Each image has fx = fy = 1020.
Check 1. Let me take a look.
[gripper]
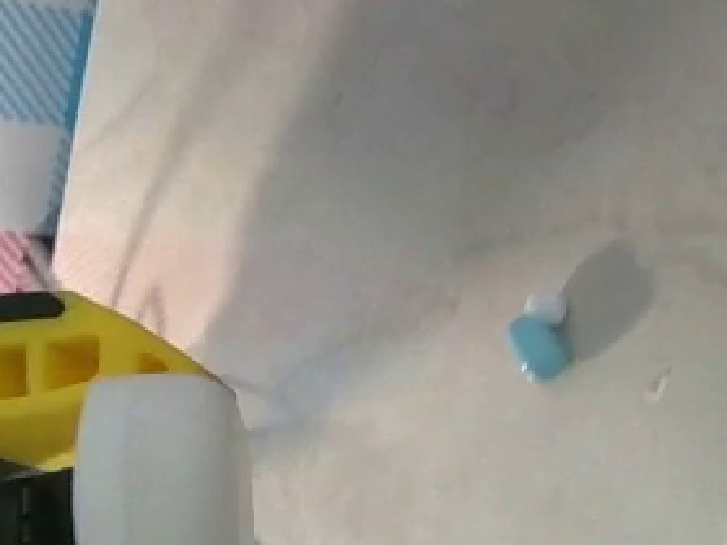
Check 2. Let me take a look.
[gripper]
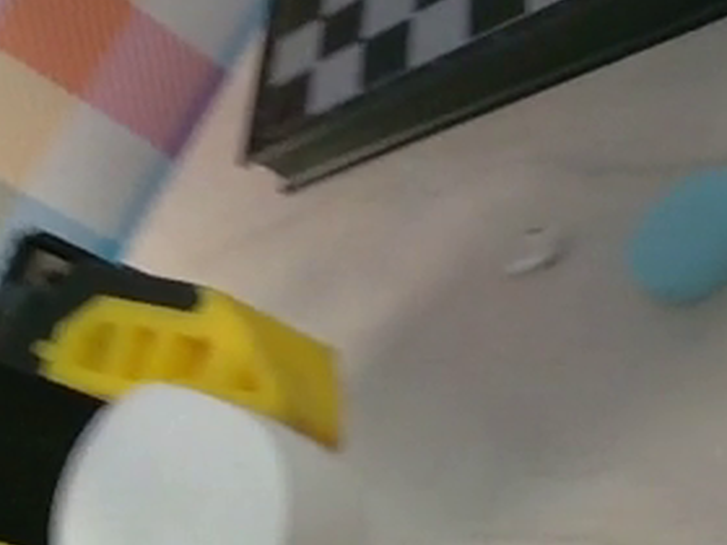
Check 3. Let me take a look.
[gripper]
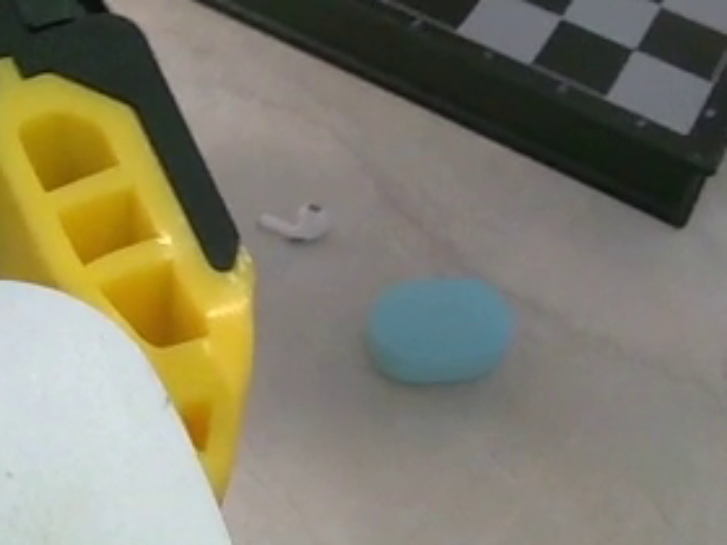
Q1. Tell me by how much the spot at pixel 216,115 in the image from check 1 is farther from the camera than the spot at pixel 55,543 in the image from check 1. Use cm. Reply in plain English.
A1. Estimated 29 cm.

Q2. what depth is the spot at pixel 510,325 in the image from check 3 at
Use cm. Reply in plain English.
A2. Somewhere near 43 cm.

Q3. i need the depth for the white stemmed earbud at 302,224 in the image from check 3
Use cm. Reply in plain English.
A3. Close to 47 cm.

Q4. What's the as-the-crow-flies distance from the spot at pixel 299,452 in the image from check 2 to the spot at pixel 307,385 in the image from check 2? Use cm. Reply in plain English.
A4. That's roughly 4 cm.

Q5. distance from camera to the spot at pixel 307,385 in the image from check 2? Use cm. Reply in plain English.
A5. It's roughly 19 cm from the lens.

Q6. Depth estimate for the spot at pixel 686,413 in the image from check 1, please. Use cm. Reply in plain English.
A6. I'd say 28 cm.

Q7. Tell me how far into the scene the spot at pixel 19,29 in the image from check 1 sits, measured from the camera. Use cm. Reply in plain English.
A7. Roughly 71 cm from the viewpoint.

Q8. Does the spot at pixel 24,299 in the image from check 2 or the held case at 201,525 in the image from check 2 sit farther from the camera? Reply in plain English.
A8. That would be the spot at pixel 24,299 in the image from check 2.

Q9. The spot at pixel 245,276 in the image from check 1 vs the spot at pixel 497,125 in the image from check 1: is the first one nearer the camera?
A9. No

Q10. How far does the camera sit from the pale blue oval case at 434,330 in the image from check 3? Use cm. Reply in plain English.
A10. Its depth is about 42 cm.

